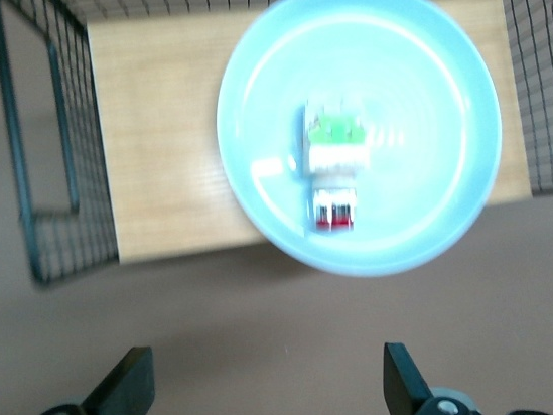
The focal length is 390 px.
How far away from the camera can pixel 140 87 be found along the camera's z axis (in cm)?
24.7

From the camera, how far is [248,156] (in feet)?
0.809

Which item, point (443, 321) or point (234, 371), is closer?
point (234, 371)

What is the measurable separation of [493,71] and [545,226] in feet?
0.897

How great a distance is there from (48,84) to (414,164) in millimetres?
359

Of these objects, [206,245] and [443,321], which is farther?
[443,321]

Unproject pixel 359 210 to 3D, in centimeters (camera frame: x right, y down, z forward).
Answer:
(5.5, 0.2, 25.7)

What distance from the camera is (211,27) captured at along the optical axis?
0.252 m

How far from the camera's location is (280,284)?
1.372 feet

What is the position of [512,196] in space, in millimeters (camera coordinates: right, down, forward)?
(172, -8, 274)

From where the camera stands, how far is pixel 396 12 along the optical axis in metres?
0.254

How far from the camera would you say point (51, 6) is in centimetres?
25.0

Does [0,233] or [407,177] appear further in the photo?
[0,233]

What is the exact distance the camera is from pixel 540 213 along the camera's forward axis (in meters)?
0.455

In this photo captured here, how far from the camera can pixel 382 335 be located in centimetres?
42.9

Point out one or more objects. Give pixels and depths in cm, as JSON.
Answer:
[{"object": "red button", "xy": [335, 216], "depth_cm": 23.1}, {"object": "plate", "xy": [262, 111], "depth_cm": 24.9}]

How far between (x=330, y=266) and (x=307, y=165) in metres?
0.066

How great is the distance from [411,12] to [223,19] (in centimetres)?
12.4
